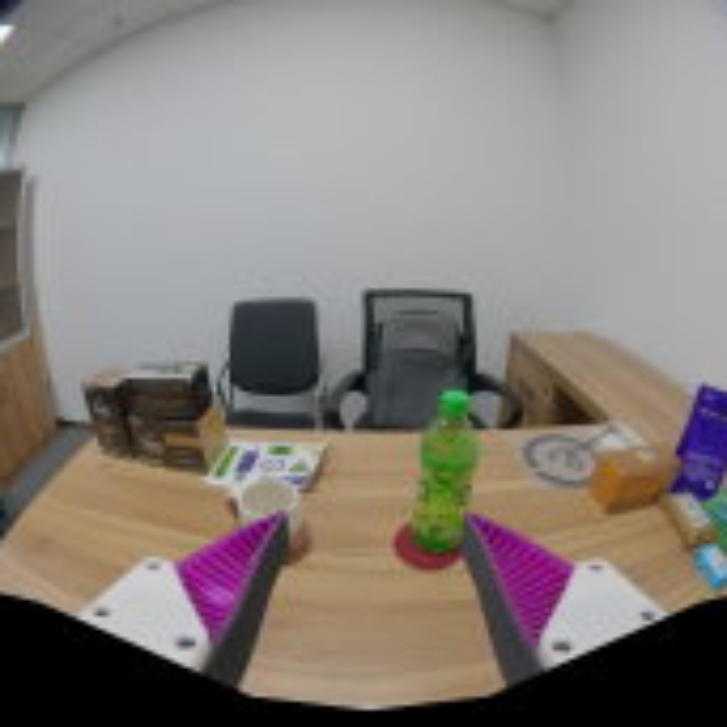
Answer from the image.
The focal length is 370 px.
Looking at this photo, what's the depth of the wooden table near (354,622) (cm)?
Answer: 31.3
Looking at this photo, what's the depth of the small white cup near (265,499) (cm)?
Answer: 42.7
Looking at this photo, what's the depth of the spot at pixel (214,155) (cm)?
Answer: 141.4
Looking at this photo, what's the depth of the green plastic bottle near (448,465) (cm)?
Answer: 35.3
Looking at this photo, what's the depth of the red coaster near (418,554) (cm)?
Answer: 40.3
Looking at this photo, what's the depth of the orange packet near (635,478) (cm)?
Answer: 39.8
